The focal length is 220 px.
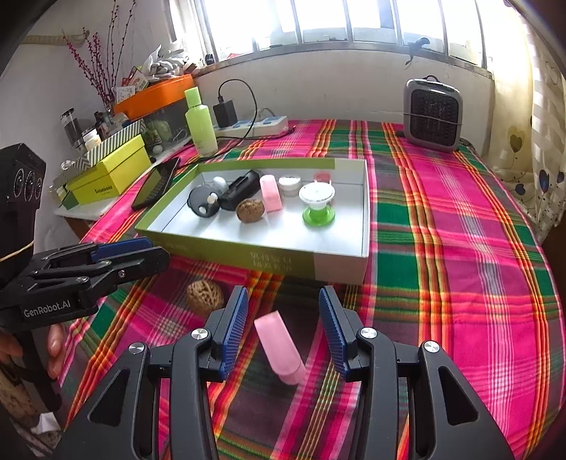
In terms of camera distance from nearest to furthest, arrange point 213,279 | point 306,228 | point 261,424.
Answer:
point 261,424
point 213,279
point 306,228

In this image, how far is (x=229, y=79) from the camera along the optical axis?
21.51 inches

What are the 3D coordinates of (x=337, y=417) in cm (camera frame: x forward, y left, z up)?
(9.6, -3.4, -10.9)

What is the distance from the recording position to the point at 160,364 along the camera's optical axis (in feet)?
0.203

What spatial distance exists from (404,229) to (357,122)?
1.243 feet

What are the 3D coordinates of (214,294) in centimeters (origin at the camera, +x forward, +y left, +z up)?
(15.7, 5.1, -4.3)

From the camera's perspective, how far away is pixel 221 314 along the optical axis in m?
0.092

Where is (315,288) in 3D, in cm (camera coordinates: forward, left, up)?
(16.6, -2.7, -4.0)

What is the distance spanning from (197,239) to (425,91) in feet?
1.367

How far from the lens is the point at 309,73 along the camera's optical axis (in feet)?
1.575

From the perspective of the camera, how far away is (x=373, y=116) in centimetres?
51.0

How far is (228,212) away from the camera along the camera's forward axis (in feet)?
0.843

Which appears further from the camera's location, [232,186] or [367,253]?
[232,186]

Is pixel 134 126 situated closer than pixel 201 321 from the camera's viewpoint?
No

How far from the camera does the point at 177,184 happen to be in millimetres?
271

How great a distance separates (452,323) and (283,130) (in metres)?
0.480

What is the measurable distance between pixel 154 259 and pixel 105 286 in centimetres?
4.3

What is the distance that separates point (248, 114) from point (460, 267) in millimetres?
688

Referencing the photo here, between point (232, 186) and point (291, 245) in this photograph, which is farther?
point (232, 186)

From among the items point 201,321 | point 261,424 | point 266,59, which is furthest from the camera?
point 266,59

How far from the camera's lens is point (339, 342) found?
78 millimetres

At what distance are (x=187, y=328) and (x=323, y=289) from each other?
0.119 metres

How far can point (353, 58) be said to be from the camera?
1.350ft
